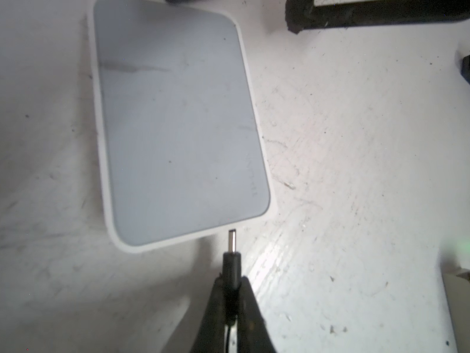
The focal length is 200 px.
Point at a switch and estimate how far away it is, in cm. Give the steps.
Position in the image: (175, 128)
Edge pixels: (96, 130), (252, 98)
Apparent size = √((252 − 96)² + (130 − 98)²) = 159 px
Real size ≈ 6.9 cm
Distance = focal length × real size ÷ apparent size = 200 × 6.9 ÷ 159 = 8.7 cm
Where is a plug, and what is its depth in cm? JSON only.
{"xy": [231, 265], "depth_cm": 8.8}
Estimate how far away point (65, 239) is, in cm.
8.2
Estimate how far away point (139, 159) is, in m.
0.08
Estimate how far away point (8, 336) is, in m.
0.07
